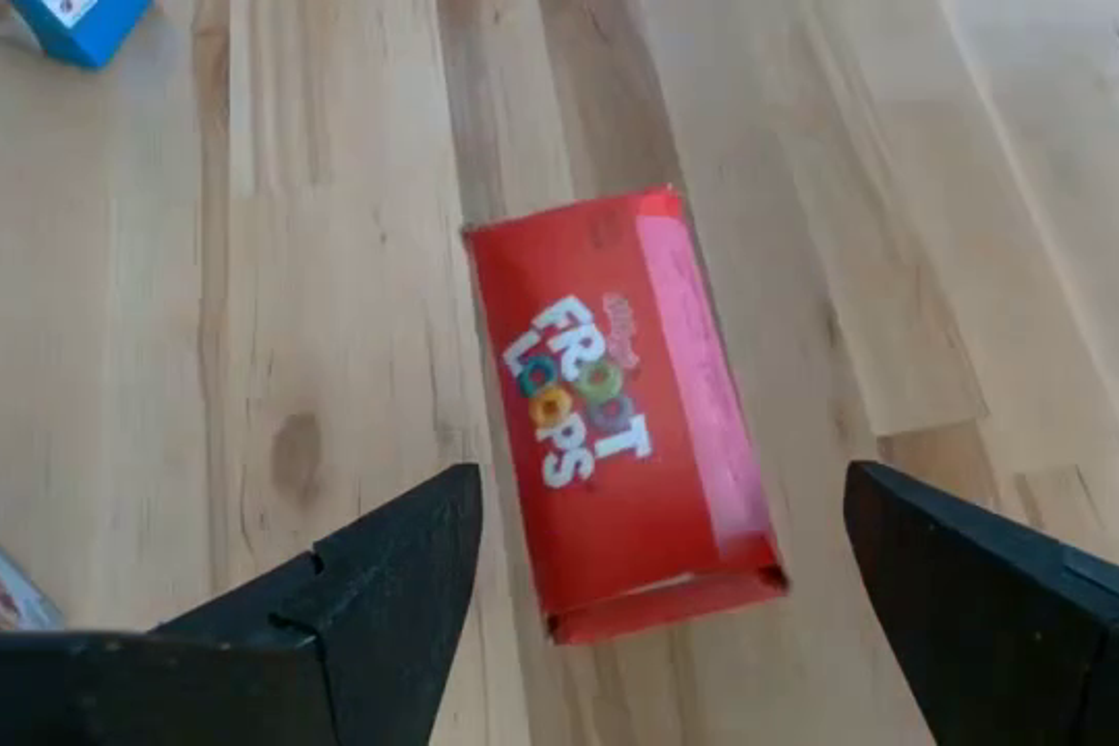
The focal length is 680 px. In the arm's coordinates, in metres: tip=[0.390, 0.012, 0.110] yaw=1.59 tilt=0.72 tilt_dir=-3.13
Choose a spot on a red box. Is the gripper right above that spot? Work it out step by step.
Red box: pixel (626, 411)
Where the gripper would land: (673, 488)
Error right in the picture ≈ -0.008 m
Error up in the picture ≈ 0.010 m
Picture right, in the arm's axes = (cos(yaw), sin(yaw)) = (cos(1.59), sin(1.59)) = (-0.019, 1.000)
Picture up, in the arm's axes = (-sin(yaw), cos(yaw)) = (-1.000, -0.019)
Move = error right · picture right + error up · picture up = -0.008 · (-0.019, 1.000) + 0.010 · (-1.000, -0.019) = (-0.010, -0.008) m
Target = tip + move = (0.390, 0.012) + (-0.010, -0.008) = (0.380, 0.004) m
Length of the move = √((-0.010)² + (-0.008)²) = 0.013 m
Lined up (within 0.02 m)? 0.013 < 0.02, so yes
